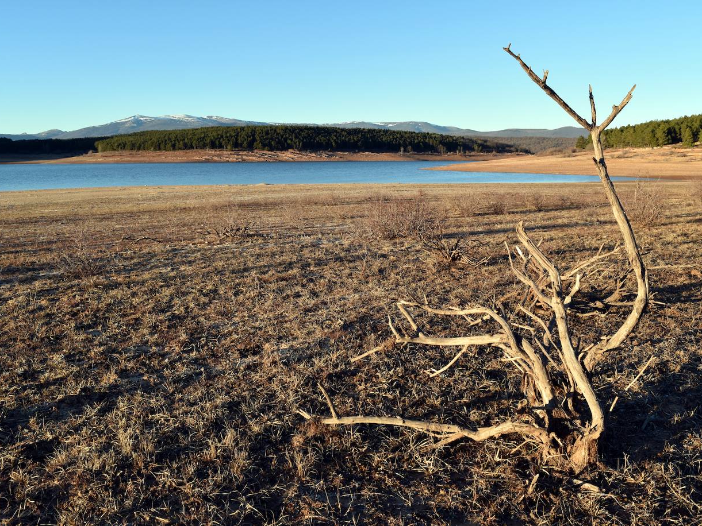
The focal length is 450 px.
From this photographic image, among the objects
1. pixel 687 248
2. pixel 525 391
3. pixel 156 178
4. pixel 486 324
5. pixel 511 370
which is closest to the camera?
pixel 525 391

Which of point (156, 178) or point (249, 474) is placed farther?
point (156, 178)

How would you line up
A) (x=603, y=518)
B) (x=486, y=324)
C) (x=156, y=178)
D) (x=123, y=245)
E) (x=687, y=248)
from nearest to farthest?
(x=603, y=518) < (x=486, y=324) < (x=687, y=248) < (x=123, y=245) < (x=156, y=178)

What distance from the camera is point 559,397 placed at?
3.37 meters

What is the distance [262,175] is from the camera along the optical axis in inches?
2226

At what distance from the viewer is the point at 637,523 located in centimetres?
259

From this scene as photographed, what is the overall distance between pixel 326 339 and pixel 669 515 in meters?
3.41

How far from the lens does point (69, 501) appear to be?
2.75m

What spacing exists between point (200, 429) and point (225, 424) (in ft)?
0.62

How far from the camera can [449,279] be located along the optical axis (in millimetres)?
7719

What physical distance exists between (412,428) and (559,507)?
3.54 ft

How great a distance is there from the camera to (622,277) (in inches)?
235

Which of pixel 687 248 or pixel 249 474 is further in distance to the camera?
pixel 687 248

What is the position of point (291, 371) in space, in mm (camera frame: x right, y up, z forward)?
(-592, -1075, 4452)

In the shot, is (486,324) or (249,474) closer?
(249,474)

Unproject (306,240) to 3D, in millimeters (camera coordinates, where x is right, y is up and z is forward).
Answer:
(-1151, 571, 11688)

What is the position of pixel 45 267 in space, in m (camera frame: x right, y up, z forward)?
(-6.28, -0.09, 9.17)

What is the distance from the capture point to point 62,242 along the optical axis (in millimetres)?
12191

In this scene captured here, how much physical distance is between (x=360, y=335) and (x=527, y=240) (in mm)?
2483

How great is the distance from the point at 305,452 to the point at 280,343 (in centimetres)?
205

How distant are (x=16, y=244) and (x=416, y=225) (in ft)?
34.2

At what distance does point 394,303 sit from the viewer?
648 centimetres

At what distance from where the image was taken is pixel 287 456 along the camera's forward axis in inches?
124
